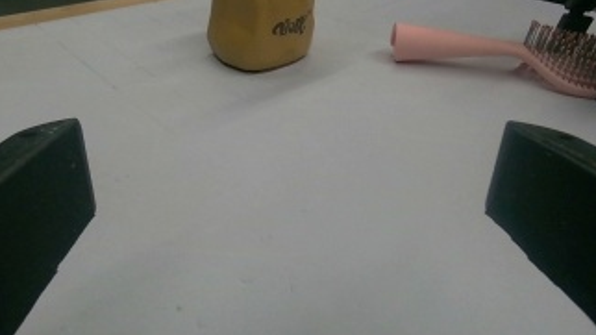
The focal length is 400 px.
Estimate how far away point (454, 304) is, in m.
0.156
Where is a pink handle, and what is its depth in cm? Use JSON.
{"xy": [421, 43], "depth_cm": 31.7}
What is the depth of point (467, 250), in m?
0.178
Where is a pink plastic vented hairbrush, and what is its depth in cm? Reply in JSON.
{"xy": [574, 60], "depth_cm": 31.1}
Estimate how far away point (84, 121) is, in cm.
24.1
